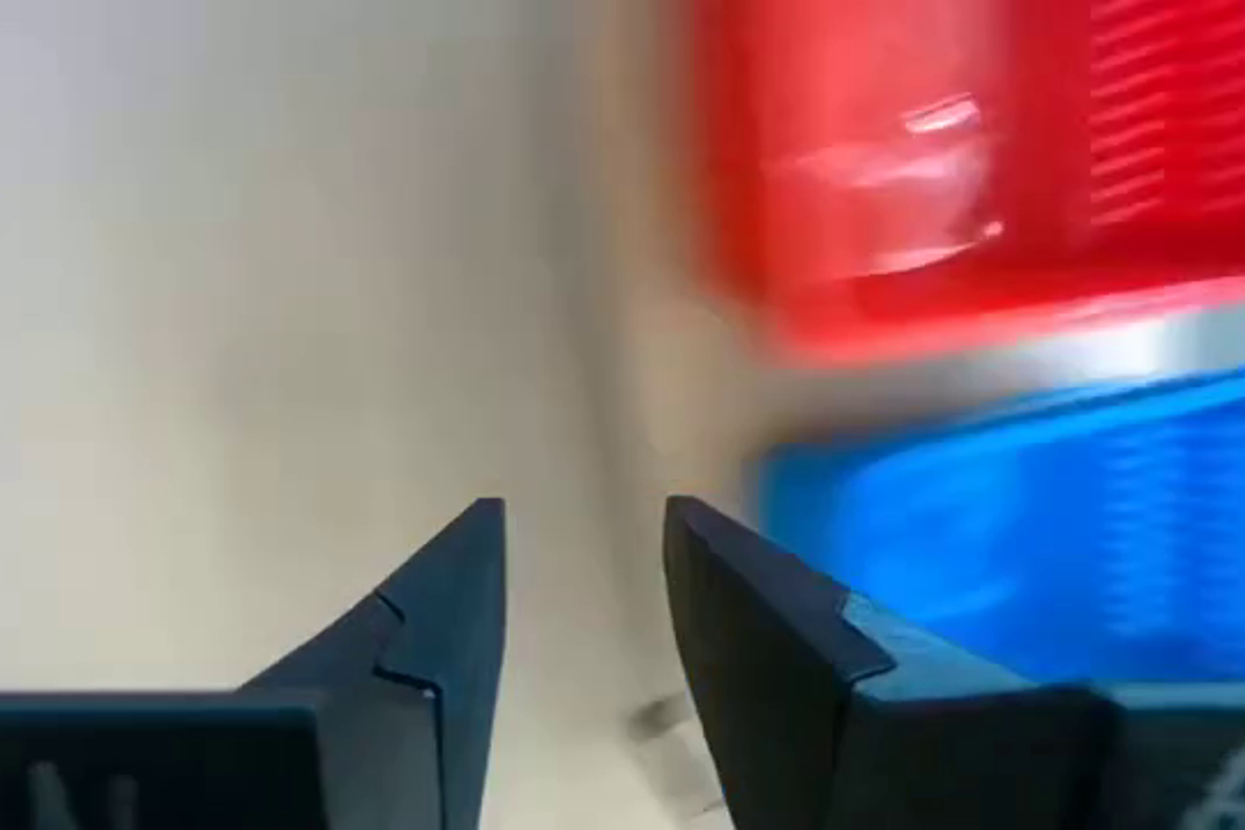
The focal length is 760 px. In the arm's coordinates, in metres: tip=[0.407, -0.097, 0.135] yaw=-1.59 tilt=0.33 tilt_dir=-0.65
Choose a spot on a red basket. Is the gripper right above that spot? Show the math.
Red basket: at (1128, 93)
Spot straight below the gripper: (485, 436)
Error right in the image ≈ 0.213 m
Error up in the image ≈ 0.114 m
Image right, in the arm's axes = (cos(yaw), sin(yaw)) = (cos(-1.59), sin(-1.59)) = (-0.019, -1.000)
Image up, in the arm's axes = (-sin(yaw), cos(yaw)) = (1.000, -0.019)
Move = error right × image right + error up × image up = 0.213 × (-0.019, -1.000) + 0.114 × (1.000, -0.019) = (0.110, -0.215) m
New position = tip + move = (0.407, -0.097) + (0.110, -0.215) = (0.517, -0.312) m
Length of the move = √(0.110² + (-0.215)²) = 0.242 m
Lined up (within 0.02 m)? 0.242 ≥ 0.02, so no
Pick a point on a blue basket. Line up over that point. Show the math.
Blue basket: at (1052, 526)
Spot straight below the gripper: (485, 436)
Error right in the image ≈ 0.224 m
Error up in the image ≈ -0.041 m
Image right, in the arm's axes = (cos(yaw), sin(yaw)) = (cos(-1.59), sin(-1.59)) = (-0.019, -1.000)
Image up, in the arm's axes = (-sin(yaw), cos(yaw)) = (1.000, -0.019)
Move = error right × image right + error up × image up = 0.224 × (-0.019, -1.000) + (-0.041) × (1.000, -0.019) = (-0.045, -0.223) m
New position = tip + move = (0.407, -0.097) + (-0.045, -0.223) = (0.362, -0.320) m
Length of the move = √((-0.045)² + (-0.223)²) = 0.227 m
Lined up before the move (within 0.02 m)? 0.227 ≥ 0.02, so no
